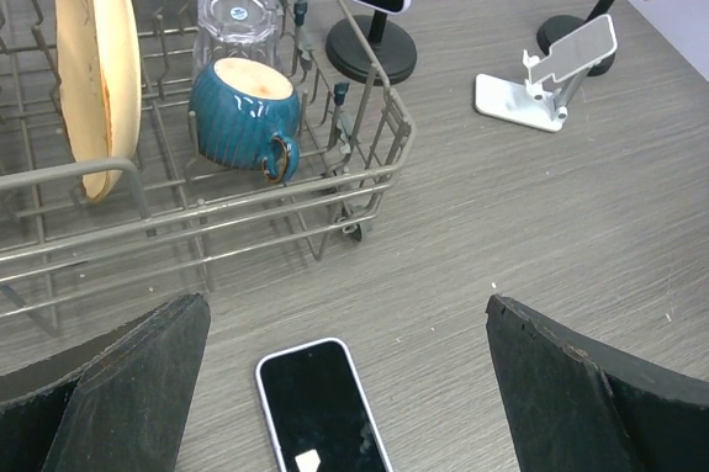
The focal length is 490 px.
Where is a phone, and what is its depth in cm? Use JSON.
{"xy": [336, 470], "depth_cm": 34.3}
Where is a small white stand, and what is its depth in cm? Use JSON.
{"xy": [524, 105], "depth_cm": 58.4}
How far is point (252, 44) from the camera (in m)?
0.39
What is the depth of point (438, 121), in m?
0.56
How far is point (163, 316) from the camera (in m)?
0.12
